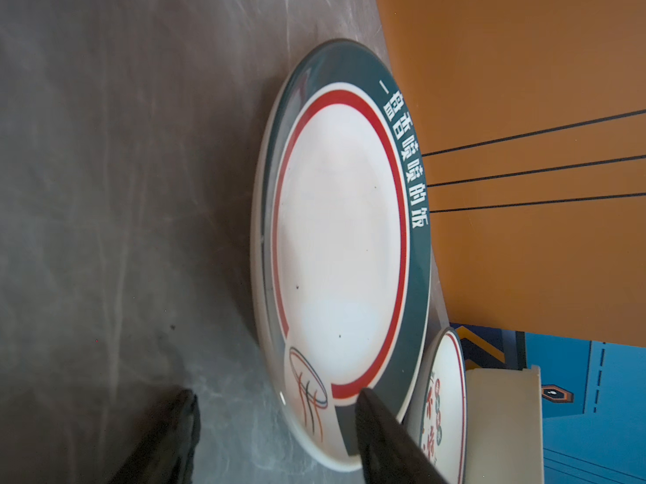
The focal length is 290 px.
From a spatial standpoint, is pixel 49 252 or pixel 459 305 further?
pixel 459 305

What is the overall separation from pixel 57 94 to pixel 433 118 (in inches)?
12.81

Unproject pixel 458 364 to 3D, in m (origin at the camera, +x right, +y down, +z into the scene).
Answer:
(0.149, 0.130, 0.364)

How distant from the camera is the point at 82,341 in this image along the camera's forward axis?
66mm

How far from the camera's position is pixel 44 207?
0.060 meters

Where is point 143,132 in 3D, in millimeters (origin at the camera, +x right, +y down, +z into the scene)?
(-54, -31, 80)

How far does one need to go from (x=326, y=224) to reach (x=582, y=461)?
73.4 cm

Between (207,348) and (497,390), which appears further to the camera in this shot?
(497,390)

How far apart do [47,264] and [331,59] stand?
0.425ft

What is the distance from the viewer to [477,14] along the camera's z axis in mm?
261

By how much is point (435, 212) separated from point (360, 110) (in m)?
0.244

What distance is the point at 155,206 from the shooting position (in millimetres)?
83

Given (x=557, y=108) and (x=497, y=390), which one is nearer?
(x=557, y=108)

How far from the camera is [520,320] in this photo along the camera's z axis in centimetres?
45.1

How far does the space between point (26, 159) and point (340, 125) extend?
0.140 meters

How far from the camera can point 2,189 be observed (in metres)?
0.054

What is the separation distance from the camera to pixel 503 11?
255 mm

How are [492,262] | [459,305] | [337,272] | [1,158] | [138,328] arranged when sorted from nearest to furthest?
[1,158] → [138,328] → [337,272] → [492,262] → [459,305]

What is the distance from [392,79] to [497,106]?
162mm

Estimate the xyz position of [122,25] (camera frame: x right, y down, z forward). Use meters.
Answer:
(-0.058, -0.058, 0.076)

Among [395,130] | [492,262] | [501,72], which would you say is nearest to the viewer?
[395,130]

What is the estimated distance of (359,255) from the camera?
19.3 centimetres

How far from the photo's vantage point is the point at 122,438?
0.075 m
